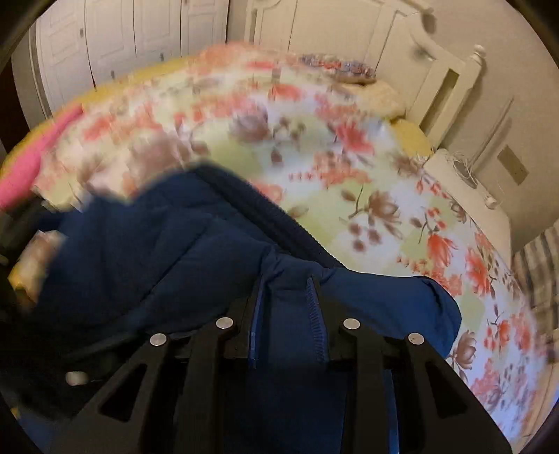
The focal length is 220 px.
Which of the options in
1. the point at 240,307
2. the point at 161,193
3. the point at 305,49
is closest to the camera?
the point at 240,307

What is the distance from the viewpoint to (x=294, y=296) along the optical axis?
0.12 meters

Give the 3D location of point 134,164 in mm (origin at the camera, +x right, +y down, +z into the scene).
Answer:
(-195, -86, 224)

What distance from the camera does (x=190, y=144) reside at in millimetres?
252

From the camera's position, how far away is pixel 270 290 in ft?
0.39

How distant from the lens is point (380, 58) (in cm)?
68.6

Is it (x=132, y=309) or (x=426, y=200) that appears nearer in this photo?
(x=132, y=309)

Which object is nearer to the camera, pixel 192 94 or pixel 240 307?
pixel 240 307

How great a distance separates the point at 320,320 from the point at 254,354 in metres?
0.03

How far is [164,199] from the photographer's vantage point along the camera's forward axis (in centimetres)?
15.5

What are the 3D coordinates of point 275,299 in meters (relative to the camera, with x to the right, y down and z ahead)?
(-0.004, 0.040, 0.117)

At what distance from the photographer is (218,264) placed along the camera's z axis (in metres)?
0.12

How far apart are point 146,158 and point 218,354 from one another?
269 millimetres

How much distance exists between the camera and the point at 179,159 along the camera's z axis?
0.24 meters

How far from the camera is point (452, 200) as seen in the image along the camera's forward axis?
32.0 centimetres

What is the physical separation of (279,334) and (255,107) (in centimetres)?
32.2

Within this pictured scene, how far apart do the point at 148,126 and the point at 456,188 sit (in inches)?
37.54
